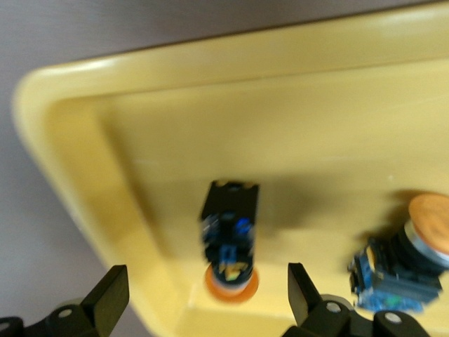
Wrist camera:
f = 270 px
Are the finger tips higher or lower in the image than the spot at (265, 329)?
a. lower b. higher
b
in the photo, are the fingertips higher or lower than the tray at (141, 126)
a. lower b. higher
a
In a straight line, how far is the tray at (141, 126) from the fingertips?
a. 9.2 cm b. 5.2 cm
a
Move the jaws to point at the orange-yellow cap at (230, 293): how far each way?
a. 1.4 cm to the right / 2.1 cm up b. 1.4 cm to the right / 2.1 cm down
b
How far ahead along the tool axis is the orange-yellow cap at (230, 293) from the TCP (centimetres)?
0.8 cm.
